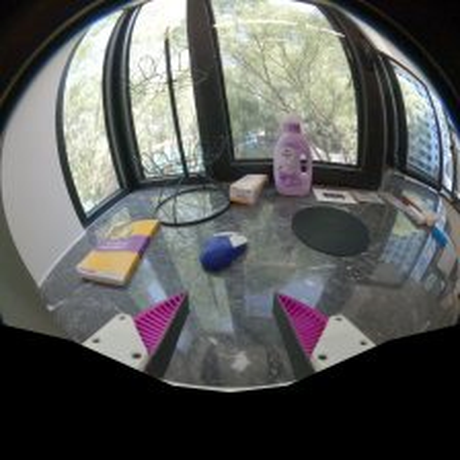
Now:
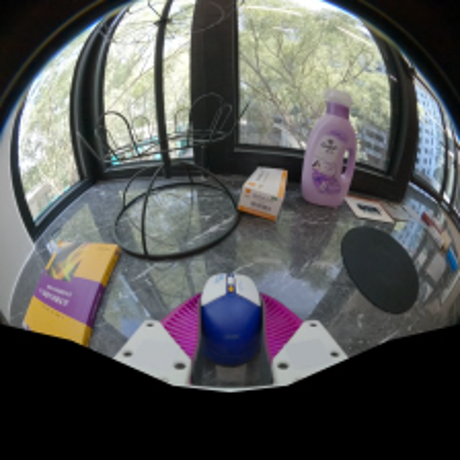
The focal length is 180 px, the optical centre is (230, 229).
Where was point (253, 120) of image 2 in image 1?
[243, 141]
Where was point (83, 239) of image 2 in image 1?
[133, 220]
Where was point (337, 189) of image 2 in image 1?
[299, 183]
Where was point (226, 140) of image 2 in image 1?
[222, 159]
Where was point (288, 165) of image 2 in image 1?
[269, 171]
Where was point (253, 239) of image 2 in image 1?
[236, 214]
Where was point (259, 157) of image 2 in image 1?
[249, 167]
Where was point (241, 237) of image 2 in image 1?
[230, 214]
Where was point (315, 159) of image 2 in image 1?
[278, 164]
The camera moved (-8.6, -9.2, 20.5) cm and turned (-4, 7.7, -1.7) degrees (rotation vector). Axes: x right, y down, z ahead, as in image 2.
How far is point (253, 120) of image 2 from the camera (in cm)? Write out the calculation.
Same point in image 1: (243, 141)
Lens distortion: too large to triangulate
Estimated depth: about 42.2 cm
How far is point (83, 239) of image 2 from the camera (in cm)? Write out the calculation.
Same point in image 1: (133, 220)
Lens distortion: too large to triangulate
Estimated depth: about 28.4 cm
